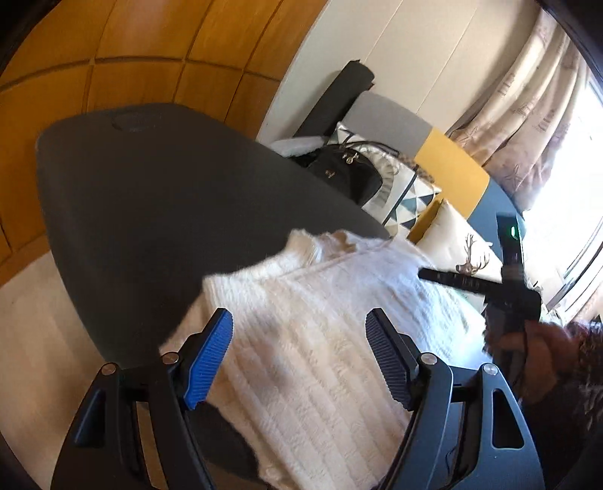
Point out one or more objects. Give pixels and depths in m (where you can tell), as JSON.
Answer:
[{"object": "dark table", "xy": [150, 211], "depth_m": 0.191}, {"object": "black handbag", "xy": [350, 172]}]

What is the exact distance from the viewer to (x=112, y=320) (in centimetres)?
12.4

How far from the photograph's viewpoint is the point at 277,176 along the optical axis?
288 millimetres

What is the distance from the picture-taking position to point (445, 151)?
0.67m

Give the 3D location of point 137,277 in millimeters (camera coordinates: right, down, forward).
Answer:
(-127, 22, 152)

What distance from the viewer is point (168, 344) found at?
0.13 m

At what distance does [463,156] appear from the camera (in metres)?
0.65

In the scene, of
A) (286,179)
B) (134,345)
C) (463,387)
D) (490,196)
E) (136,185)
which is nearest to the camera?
(463,387)

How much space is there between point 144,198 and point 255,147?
18.2cm

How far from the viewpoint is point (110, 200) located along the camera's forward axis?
0.18 metres

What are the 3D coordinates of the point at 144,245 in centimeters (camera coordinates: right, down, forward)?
(-13.3, -0.4, 17.0)

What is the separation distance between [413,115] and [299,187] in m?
0.68

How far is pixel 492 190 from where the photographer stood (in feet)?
2.17

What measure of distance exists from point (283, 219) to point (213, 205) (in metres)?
0.07

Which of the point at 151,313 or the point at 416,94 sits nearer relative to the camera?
the point at 151,313

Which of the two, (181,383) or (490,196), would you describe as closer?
(181,383)

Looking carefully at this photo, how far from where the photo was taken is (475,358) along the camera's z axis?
0.719 feet
